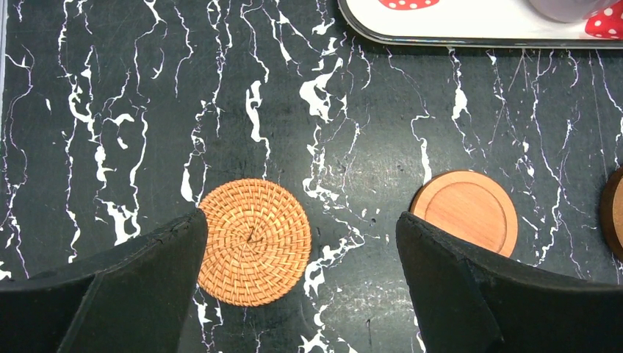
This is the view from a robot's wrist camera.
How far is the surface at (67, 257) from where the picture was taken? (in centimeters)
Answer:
24.6 cm
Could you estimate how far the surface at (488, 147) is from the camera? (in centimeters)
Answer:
27.1 cm
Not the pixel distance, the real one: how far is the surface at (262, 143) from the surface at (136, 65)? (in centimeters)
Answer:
12.5 cm
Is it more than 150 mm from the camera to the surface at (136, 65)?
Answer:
yep
